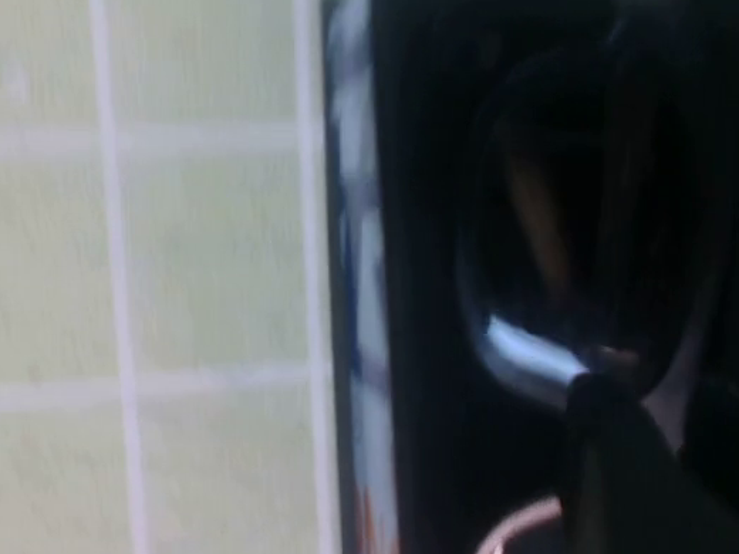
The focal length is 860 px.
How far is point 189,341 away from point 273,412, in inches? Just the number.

0.9

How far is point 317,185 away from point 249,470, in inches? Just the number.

2.4

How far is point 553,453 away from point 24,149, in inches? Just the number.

4.5

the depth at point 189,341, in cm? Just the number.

17.6

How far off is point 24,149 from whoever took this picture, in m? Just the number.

0.165

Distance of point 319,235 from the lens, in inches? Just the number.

7.1

